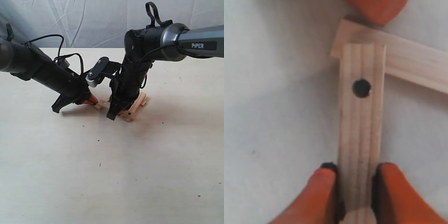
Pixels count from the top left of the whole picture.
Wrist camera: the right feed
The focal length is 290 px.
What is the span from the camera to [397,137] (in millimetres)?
139

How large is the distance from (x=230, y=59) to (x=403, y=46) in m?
0.079

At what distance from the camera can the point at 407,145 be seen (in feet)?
0.457

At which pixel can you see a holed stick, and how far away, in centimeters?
[361,131], 10.7 centimeters

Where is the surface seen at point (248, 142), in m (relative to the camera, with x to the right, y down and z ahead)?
(-0.041, 0.014, 0.139)

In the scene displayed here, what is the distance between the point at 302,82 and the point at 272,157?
0.038 metres

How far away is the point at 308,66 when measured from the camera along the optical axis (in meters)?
0.135

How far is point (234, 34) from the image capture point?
0.133 m

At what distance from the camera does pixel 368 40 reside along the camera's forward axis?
0.131 meters

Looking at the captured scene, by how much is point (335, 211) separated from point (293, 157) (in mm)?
63

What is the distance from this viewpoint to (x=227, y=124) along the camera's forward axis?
0.138 meters

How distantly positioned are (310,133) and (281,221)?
69 millimetres

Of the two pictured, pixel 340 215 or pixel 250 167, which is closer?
pixel 340 215

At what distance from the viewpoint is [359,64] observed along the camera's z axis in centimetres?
10.4

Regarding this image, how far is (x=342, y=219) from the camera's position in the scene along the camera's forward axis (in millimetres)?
77

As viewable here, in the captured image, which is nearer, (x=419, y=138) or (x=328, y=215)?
(x=328, y=215)

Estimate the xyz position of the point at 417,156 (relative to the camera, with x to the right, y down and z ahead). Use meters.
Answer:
(0.041, 0.022, 0.140)

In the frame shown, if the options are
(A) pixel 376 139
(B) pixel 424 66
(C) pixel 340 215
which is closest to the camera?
(C) pixel 340 215
